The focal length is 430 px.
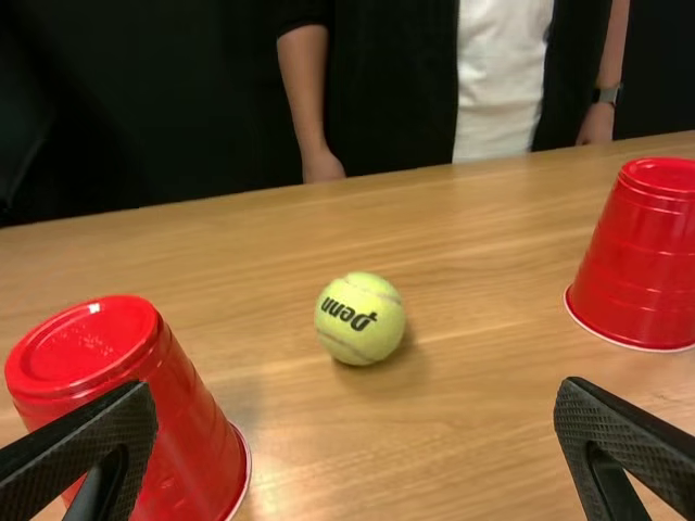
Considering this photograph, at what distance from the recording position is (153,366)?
184 millimetres

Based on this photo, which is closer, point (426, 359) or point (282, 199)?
point (426, 359)

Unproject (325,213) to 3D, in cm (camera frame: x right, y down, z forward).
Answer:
(-3.2, -5.6, 52.5)

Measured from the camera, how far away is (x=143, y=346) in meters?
0.18

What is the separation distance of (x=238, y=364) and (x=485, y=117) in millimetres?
504

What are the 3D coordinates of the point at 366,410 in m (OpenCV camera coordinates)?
(0.010, 0.098, 0.273)

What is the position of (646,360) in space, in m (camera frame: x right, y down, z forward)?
(0.202, 0.070, 0.287)

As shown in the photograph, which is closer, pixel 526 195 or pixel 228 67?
pixel 526 195

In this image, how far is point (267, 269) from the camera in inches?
16.83

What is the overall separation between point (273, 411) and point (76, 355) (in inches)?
5.31

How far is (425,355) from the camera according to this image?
0.31 m

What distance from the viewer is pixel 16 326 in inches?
14.97

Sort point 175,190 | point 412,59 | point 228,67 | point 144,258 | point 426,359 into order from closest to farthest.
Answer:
1. point 426,359
2. point 144,258
3. point 412,59
4. point 228,67
5. point 175,190

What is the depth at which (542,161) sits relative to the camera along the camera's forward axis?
61.2cm

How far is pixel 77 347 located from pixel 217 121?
1.767ft

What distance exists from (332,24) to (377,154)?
19.3 centimetres

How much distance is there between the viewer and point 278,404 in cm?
28.3

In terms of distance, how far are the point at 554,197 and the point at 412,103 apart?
0.762 feet

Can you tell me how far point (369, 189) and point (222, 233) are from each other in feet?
0.67

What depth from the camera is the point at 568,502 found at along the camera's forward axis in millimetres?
214

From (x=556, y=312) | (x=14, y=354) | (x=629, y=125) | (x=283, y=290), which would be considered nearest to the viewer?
(x=14, y=354)

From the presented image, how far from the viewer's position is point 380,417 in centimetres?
26.8

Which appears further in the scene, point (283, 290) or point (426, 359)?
point (283, 290)
